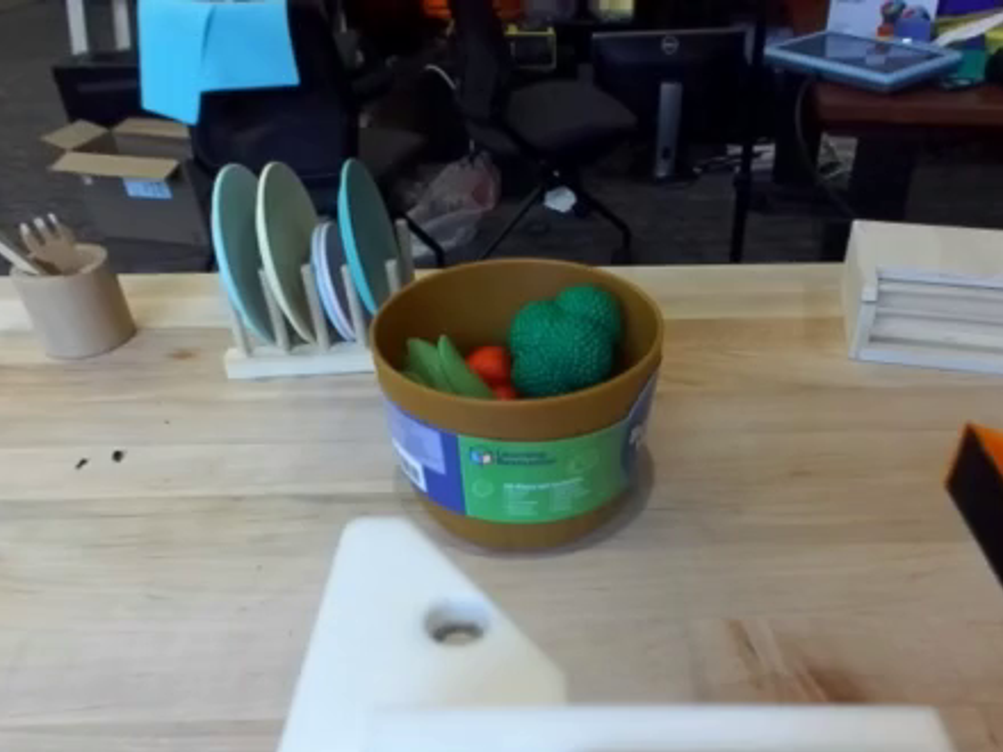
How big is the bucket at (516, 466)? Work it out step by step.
Actual size ≈ 11.7 cm
Edge pixels: (388, 404), (648, 404)
Apparent size = 648 − 388 = 260 px
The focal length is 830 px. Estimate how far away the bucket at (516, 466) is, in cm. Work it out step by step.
Depth = focal length × actual size ÷ apparent size = 830 × 11.7 ÷ 260 = 37.4 cm
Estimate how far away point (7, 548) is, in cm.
41.5
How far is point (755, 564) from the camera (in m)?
0.40
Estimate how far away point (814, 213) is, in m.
2.94
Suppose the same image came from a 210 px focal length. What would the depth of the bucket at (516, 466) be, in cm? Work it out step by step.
Depth = focal length × actual size ÷ apparent size = 210 × 11.7 ÷ 260 = 9.4 cm
